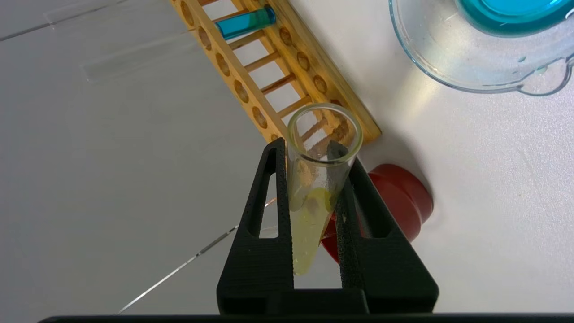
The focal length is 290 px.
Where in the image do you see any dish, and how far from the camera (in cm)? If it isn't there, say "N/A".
[431, 58], 15.9 cm
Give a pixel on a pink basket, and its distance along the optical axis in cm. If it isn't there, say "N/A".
N/A
